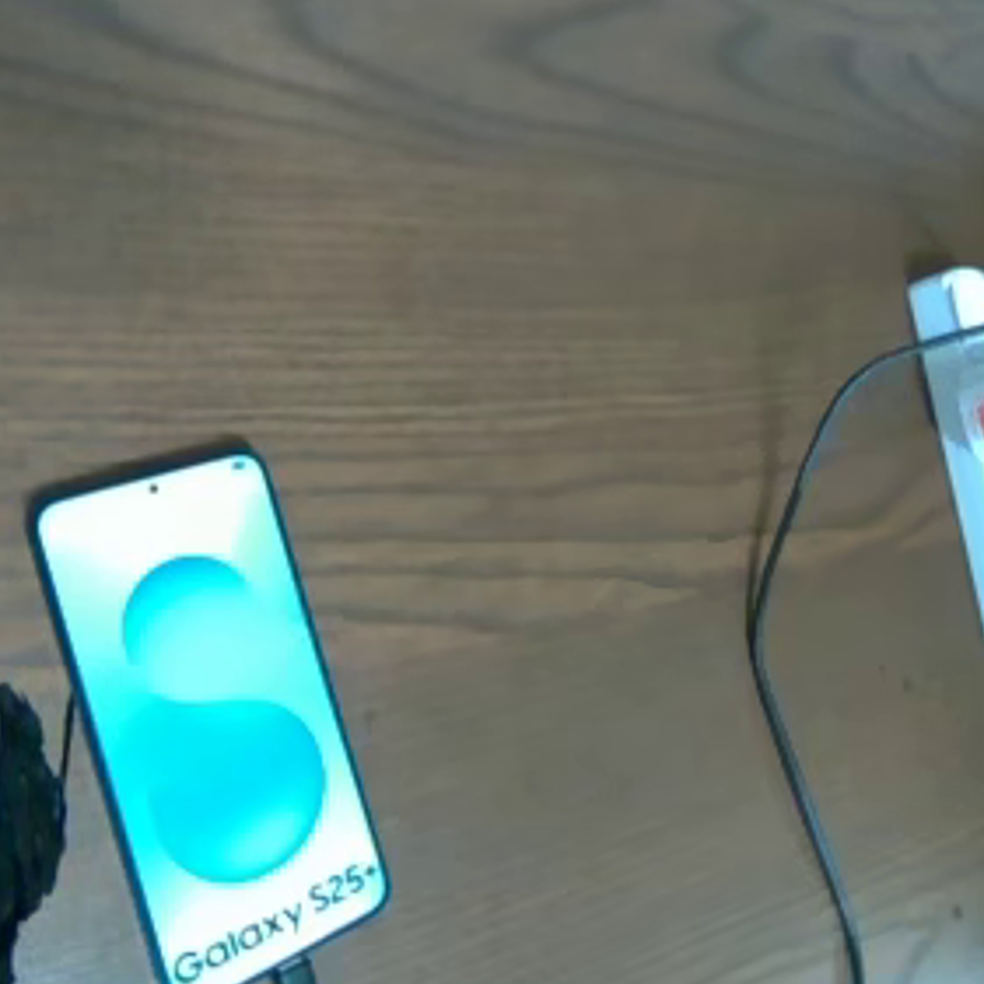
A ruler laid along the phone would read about sixteen centimetres.
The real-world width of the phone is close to seven centimetres.
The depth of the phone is thirty-five centimetres.
